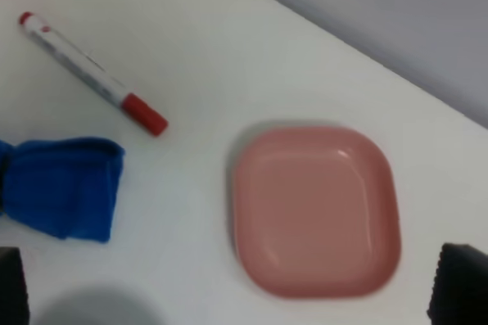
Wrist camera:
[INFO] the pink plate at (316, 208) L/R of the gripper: right
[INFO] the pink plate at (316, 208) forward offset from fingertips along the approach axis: 9.8 inches
